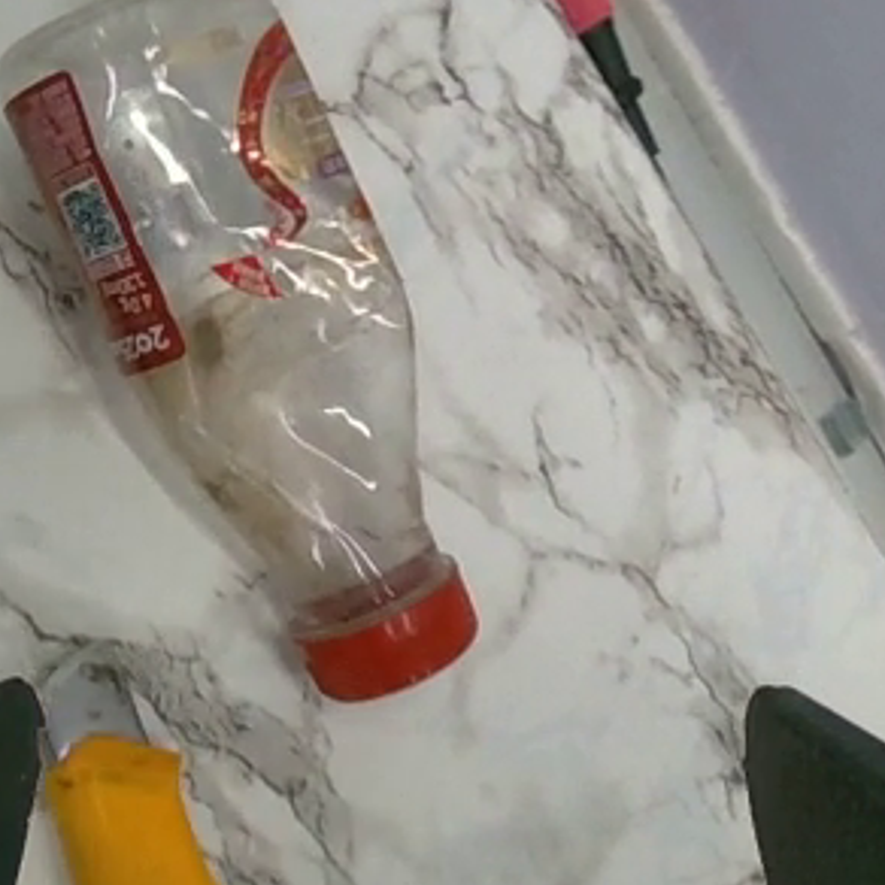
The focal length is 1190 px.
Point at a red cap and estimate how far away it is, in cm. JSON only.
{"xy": [395, 653], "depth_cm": 25.5}
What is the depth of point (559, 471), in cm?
32.3
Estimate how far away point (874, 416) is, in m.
0.393
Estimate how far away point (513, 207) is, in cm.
32.2
